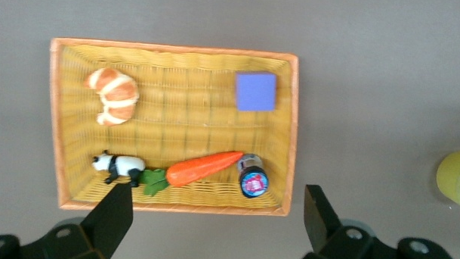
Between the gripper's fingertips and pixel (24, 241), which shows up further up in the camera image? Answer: the gripper's fingertips
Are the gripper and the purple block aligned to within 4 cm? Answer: no
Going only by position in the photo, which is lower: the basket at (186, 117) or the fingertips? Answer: the fingertips
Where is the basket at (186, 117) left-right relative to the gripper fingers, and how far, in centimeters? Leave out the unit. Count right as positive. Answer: -8.3
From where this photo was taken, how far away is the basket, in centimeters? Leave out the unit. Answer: 54.2
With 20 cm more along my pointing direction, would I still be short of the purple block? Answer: yes
